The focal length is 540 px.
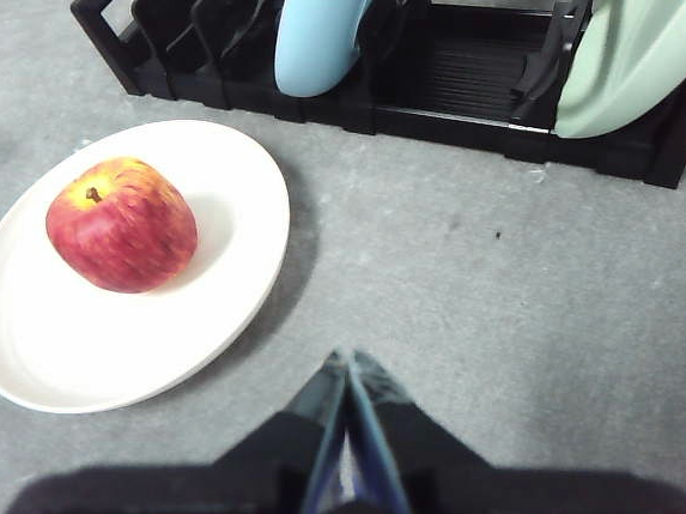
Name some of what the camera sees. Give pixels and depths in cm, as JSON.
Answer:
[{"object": "rack", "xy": [459, 92], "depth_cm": 35.5}, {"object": "plate", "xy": [231, 252], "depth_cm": 32.6}, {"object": "apple", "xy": [121, 224], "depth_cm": 27.6}]

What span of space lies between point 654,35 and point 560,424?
16.0 cm

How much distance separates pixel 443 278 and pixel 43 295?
9.39 inches

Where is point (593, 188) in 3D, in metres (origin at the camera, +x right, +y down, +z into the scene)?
(0.138, -0.038, 0.298)

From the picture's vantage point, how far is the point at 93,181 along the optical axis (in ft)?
0.948

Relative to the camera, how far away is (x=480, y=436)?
0.794 feet

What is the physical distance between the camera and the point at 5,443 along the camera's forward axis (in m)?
0.294

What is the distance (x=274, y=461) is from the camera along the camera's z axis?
0.078 m

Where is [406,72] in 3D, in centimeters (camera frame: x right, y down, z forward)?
(4.4, -12.7, 37.1)

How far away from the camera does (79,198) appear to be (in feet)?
0.934

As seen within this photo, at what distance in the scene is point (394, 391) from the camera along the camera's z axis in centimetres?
10.6

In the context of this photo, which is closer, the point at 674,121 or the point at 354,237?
the point at 674,121

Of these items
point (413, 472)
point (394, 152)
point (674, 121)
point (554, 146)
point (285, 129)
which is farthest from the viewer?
point (285, 129)

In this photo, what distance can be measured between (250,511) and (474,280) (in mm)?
244

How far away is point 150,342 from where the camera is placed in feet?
0.988

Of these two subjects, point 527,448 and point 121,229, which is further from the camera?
point 121,229

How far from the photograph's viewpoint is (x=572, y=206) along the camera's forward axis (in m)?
0.295

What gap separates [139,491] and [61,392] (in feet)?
0.865
